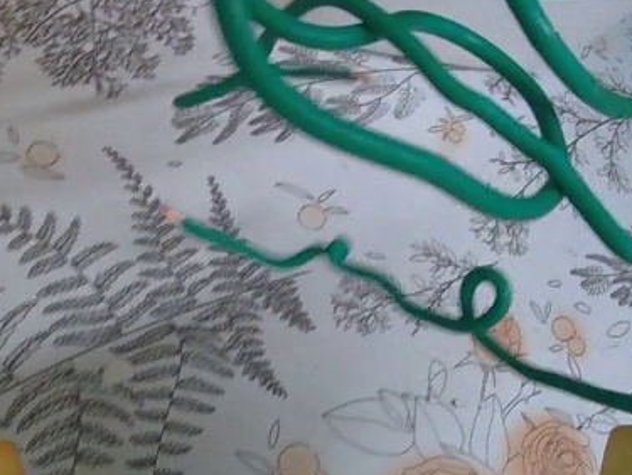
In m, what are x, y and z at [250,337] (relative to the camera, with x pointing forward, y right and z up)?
(0.166, -0.017, -0.025)

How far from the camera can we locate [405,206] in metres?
0.200

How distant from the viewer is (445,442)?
0.577ft

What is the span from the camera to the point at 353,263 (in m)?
0.185

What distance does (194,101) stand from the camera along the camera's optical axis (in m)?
0.185

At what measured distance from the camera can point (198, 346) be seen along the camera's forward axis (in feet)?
0.525

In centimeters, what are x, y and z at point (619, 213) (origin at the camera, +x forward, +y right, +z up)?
(23.5, 10.8, 0.9)

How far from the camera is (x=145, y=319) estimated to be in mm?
158

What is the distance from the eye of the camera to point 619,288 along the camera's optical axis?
0.221 m

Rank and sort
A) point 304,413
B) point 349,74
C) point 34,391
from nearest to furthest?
1. point 34,391
2. point 304,413
3. point 349,74

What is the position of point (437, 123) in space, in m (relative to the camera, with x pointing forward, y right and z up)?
(0.217, 0.040, 0.038)

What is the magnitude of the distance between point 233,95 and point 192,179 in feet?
0.102

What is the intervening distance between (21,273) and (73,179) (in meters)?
0.027

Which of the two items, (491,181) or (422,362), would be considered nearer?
(422,362)

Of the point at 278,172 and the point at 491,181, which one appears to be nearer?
the point at 278,172

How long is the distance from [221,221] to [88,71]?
55 mm

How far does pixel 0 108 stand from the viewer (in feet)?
0.534

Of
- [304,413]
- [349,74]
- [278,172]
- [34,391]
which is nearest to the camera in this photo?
[34,391]

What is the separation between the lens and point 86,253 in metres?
0.158

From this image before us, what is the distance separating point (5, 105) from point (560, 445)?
17.7 centimetres

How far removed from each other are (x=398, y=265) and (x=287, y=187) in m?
0.039

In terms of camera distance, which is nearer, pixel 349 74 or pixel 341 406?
pixel 341 406
